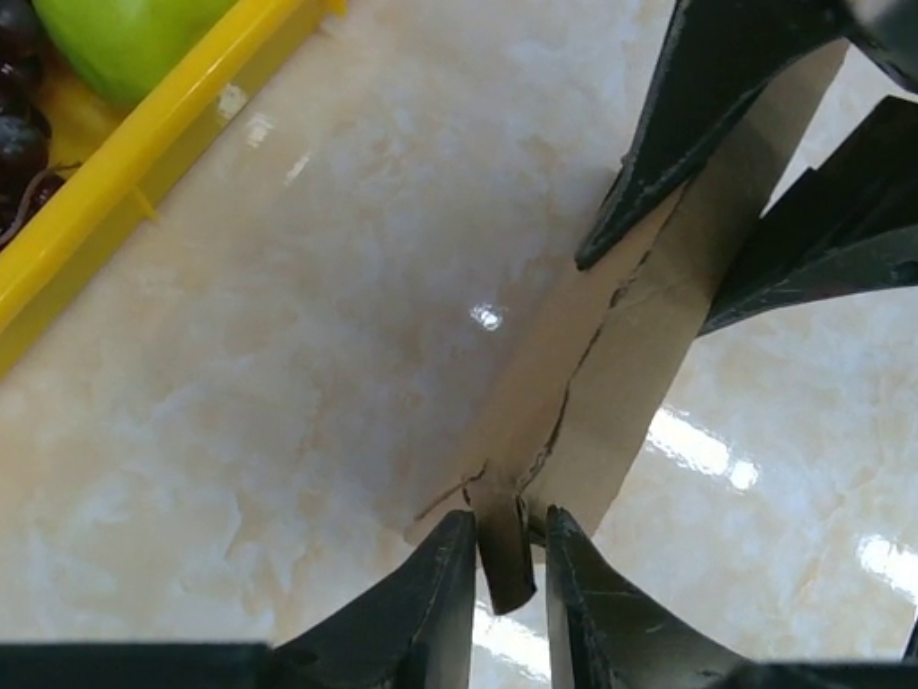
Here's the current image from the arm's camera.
1. Keeping the camera still, which direction would the green apple located at (124, 45) have to move to be centred left-to-right in the image? Answer left or right.
right
2. To get to the green apple located at (124, 45), must the cardboard box located at (557, 437) move right or left in the picture?
left
3. In the frame, is the yellow tray located at (140, 153) left or right of the gripper jaws?
left
4. The green apple located at (124, 45) stays put; to reach it, must the cardboard box located at (557, 437) move farther from the camera or closer to it?
farther
5. Look at the cardboard box located at (557, 437). Is the yellow tray located at (140, 153) farther from the camera than that, or closer?
farther
6. The green apple located at (124, 45) remains still. In the picture, must the yellow tray located at (140, 153) travel down or up to get to it?
up
7. Vertical direction only, in the image: which way is the yellow tray located at (140, 153) from the cardboard box located at (557, 437), up or down?
up
